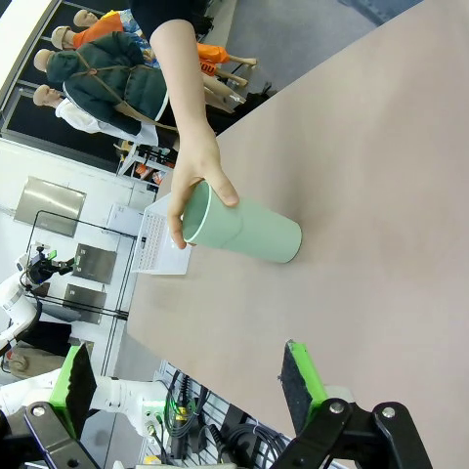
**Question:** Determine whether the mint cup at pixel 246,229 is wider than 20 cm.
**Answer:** no

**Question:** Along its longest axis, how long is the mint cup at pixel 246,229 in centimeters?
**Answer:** 17

